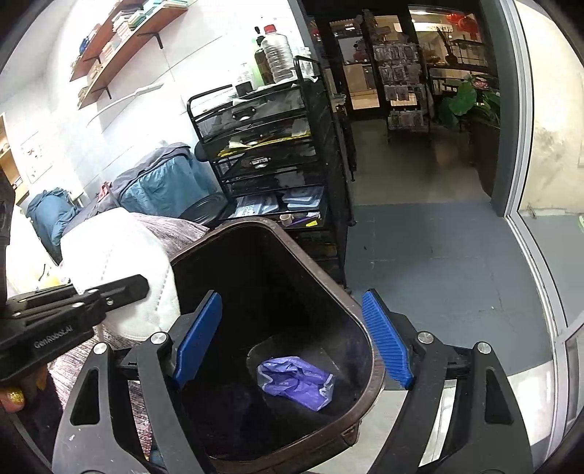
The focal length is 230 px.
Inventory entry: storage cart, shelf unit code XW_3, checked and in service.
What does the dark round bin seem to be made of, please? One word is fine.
Plastic
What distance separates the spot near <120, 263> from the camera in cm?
13.4
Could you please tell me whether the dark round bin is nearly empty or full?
Nearly empty
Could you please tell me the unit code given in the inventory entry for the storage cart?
The unit code given for the storage cart is XW_3.
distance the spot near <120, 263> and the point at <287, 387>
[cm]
33.7
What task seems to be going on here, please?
Putting items into a bin
